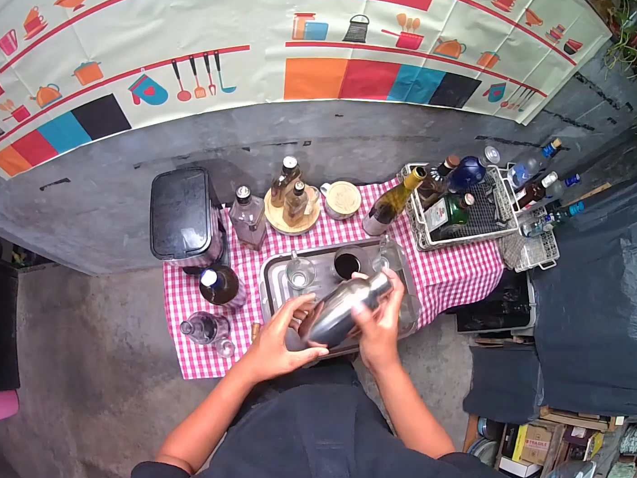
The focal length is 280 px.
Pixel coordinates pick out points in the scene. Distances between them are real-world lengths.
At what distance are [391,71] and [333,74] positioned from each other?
0.114 metres

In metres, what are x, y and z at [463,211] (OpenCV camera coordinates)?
(0.363, -0.071, 0.633)

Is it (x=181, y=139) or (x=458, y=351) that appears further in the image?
(x=458, y=351)

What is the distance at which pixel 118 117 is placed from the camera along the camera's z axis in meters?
0.394

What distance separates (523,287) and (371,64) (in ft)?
3.697

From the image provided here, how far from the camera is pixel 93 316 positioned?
4.088 feet

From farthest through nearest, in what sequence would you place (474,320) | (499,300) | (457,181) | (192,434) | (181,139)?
(474,320), (499,300), (457,181), (181,139), (192,434)

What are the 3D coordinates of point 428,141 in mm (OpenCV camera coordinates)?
(311, -279, 717)

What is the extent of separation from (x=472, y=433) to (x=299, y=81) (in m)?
2.013

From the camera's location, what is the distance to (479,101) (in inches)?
21.14

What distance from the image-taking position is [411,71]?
44.9cm

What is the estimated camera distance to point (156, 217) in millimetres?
508

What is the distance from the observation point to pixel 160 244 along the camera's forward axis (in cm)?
49.5

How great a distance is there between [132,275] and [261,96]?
4.486 feet

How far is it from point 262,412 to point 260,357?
0.094 metres

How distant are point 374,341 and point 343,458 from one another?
0.583 ft

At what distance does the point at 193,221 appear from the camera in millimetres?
520

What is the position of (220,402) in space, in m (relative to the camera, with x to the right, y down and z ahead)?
(-0.143, 0.239, 0.341)

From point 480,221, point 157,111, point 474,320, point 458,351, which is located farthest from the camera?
point 458,351

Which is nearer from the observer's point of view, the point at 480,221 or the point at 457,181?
the point at 457,181

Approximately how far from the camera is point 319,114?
0.555 metres

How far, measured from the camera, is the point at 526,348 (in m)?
0.986

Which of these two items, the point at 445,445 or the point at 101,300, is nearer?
the point at 445,445
